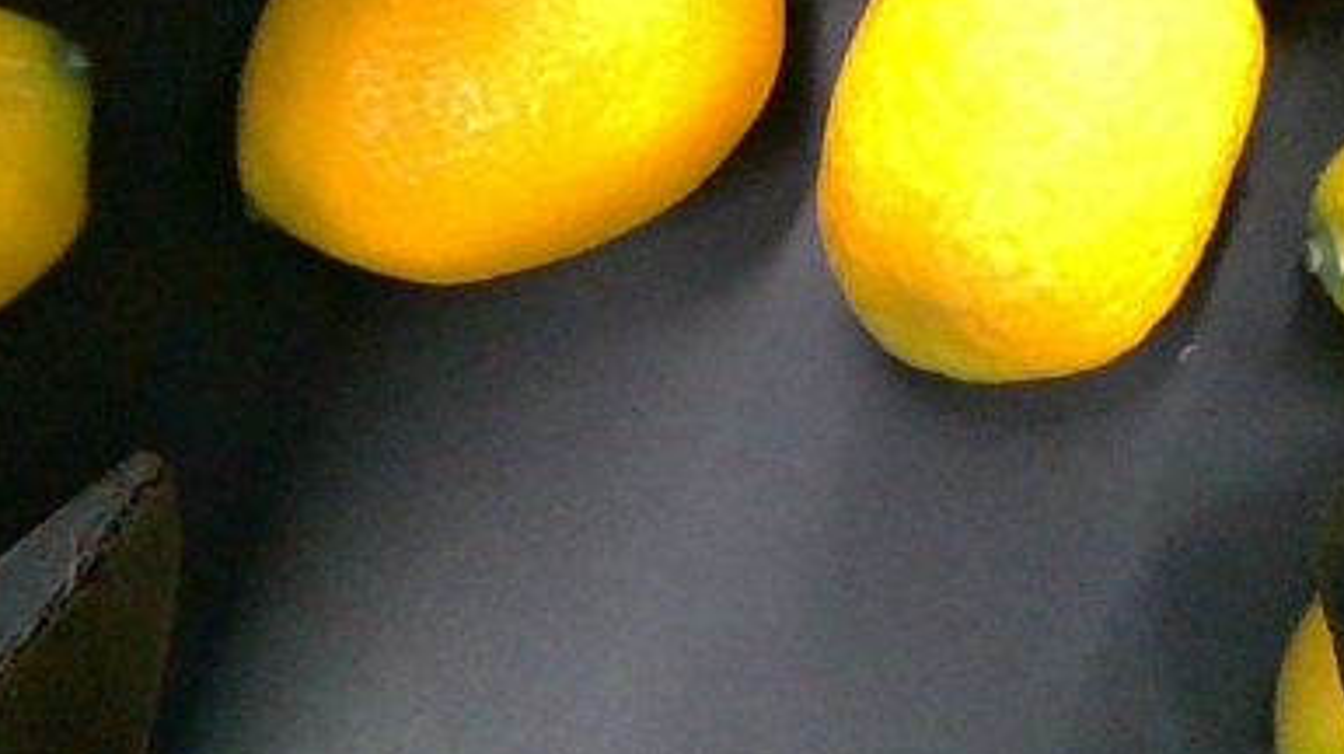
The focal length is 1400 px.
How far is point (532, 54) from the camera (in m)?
0.18
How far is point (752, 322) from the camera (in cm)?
22.0
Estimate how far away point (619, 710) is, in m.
0.22
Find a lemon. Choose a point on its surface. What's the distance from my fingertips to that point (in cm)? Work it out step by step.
Where the fingertips would meet: at (741, 517), depth ~ 10.0 cm
Lemon: at (1045, 85), depth ~ 16.6 cm
Forward = object depth - fingertip depth = 16.6 - 10.0 = 6.6 cm
Right of the fingertips ~ 4.2 cm
Down from the fingertips ~ -3.7 cm
Total distance = sqrt(forward**2 + right**2 + down**2) = sqrt(6.6**2 + 4.2**2 + (-3.7)**2) = 8.7 cm
